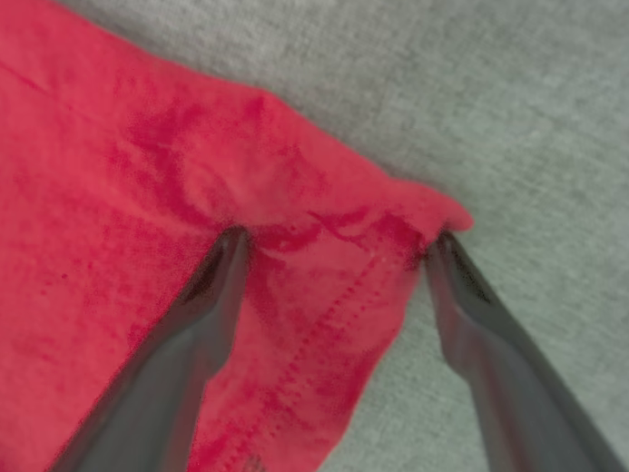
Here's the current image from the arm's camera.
From where the picture was taken, the point at (112, 258) is about 10 centimeters away.
From where the picture was taken, the point at (28, 306) is about 10 centimeters away.
From where the picture was taken, the point at (243, 78) is about 8 centimeters away.
From where the picture was taken, the point at (272, 2) is about 7 centimeters away.
